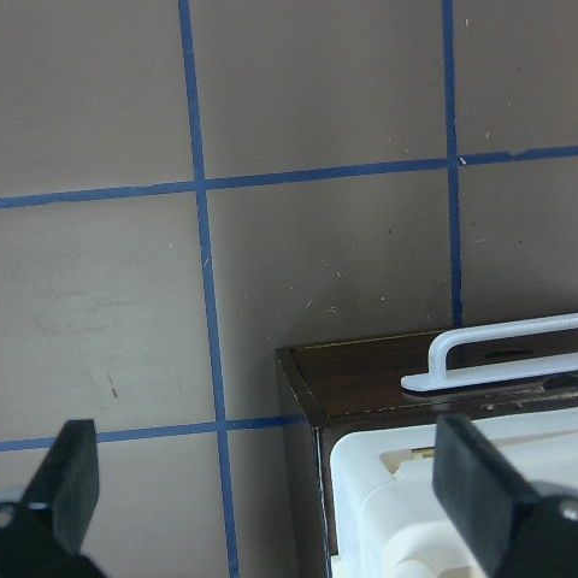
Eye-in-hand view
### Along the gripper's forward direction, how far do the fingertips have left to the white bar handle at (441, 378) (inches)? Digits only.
8.4

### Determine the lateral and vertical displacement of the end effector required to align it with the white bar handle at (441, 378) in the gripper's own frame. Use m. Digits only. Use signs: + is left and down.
(-0.129, 0.067)

